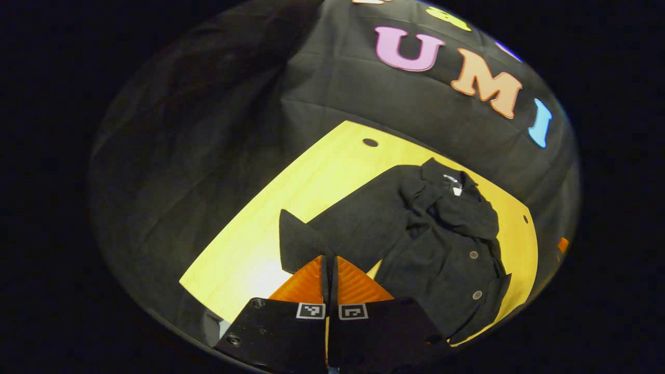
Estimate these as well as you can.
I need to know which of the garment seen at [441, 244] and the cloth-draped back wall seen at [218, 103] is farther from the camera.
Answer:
The cloth-draped back wall
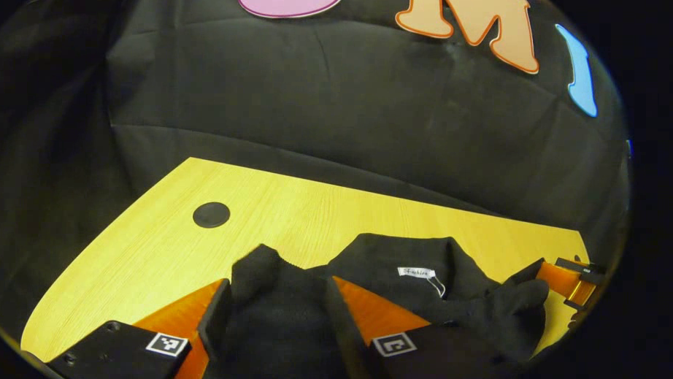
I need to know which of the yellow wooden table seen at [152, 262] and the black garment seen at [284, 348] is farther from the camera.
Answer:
The yellow wooden table
